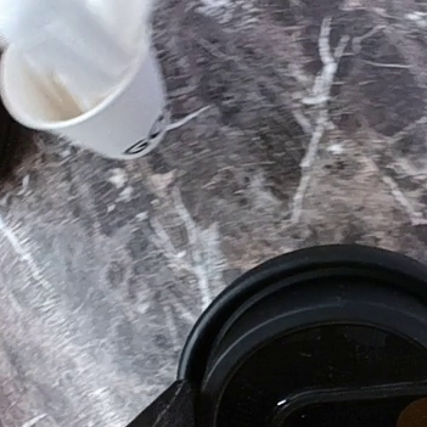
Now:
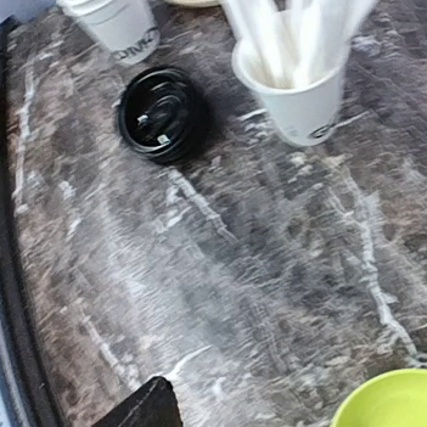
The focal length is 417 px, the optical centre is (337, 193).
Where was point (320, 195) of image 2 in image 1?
[145, 229]
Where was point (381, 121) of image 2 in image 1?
[225, 120]
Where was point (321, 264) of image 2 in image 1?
[150, 322]
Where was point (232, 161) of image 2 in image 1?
[43, 182]
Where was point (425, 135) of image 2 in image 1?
[283, 140]
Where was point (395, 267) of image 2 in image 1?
hidden
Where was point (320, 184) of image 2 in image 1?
[144, 214]
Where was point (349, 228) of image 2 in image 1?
[181, 274]
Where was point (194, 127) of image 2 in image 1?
out of view
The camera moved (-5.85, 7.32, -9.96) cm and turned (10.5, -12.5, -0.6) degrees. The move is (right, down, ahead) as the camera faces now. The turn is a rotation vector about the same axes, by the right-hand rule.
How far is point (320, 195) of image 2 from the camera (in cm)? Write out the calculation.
Same point in image 1: (145, 229)
Lens distortion: too large to triangulate
Estimated depth: about 38.2 cm
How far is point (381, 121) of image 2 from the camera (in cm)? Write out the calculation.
Same point in image 1: (225, 120)
Lens distortion: too large to triangulate
Estimated depth: about 40.8 cm
